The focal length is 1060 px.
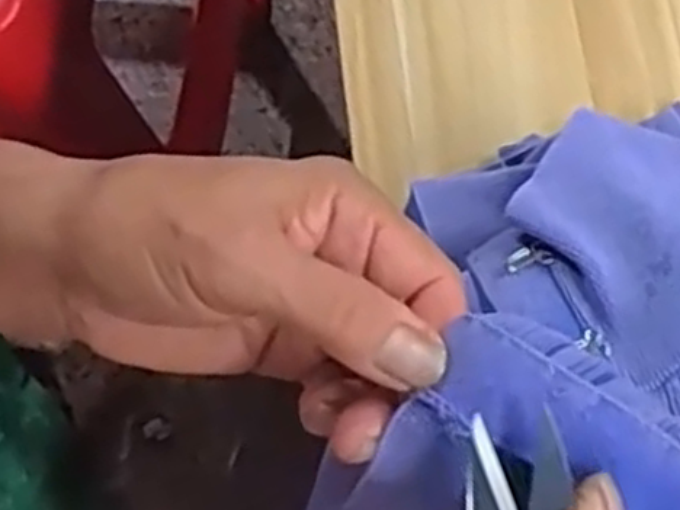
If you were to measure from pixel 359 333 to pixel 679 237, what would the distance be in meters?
0.143

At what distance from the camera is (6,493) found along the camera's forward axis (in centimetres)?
109.7

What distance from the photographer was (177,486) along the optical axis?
3.572ft

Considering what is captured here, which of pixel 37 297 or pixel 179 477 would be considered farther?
pixel 179 477

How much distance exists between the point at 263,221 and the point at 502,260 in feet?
0.413

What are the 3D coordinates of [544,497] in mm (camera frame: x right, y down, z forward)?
(50, 59, 261)

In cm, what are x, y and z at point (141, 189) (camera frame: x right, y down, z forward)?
(-5.1, -1.7, 28.2)

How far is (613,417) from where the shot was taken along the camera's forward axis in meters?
0.270

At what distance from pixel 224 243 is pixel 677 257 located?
6.55 inches

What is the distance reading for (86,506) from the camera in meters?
1.095

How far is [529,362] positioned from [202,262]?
0.085 m

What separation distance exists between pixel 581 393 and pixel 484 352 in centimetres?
2.6

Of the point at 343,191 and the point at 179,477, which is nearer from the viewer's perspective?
the point at 343,191

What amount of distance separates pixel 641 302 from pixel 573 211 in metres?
0.040

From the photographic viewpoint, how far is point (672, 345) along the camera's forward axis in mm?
345

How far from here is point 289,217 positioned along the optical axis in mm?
288

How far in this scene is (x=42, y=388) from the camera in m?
1.125

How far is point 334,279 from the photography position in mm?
272

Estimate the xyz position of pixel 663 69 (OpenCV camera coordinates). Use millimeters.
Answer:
(143, -82, 460)

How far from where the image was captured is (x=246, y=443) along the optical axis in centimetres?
108.2
